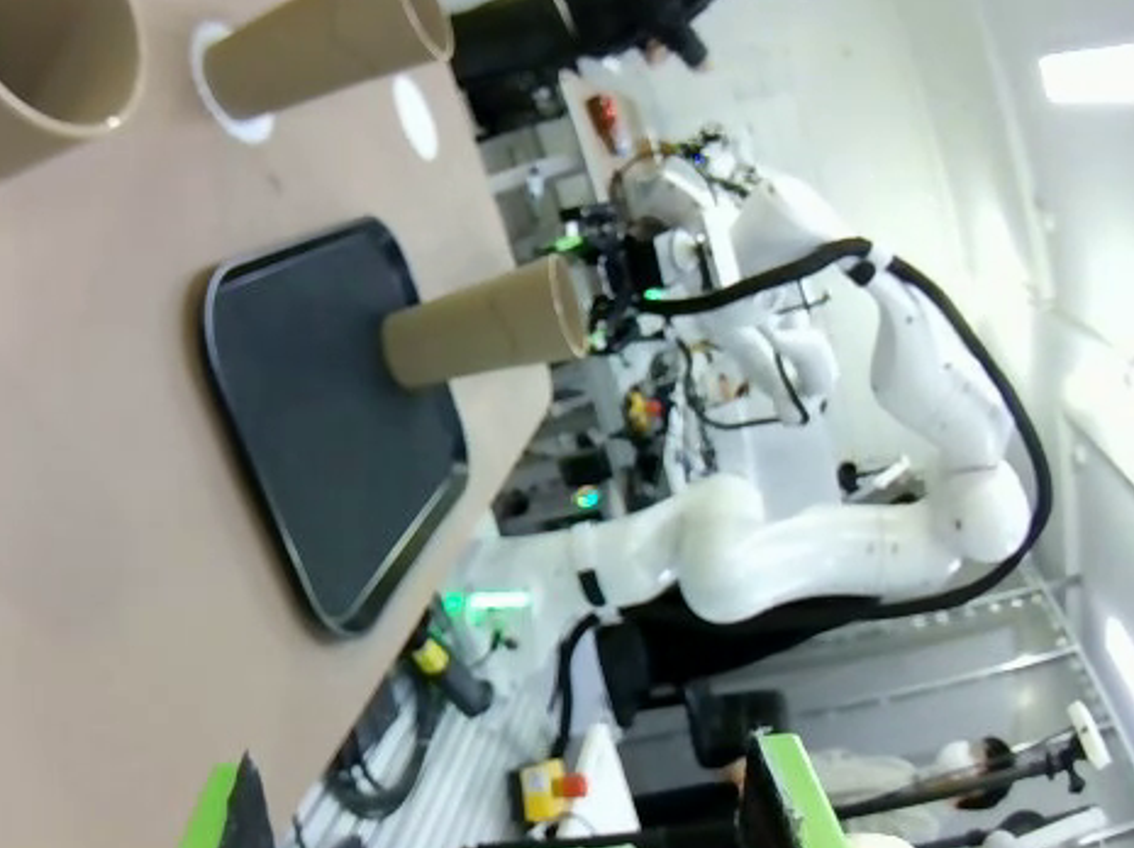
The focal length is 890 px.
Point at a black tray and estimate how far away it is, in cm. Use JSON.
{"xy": [357, 461], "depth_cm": 66.8}
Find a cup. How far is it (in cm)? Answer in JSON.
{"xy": [520, 318], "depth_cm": 68.4}
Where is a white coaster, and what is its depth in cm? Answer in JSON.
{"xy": [249, 132], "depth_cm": 61.3}
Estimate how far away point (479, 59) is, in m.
2.623
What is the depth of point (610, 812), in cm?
133.1
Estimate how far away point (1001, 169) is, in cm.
357.1
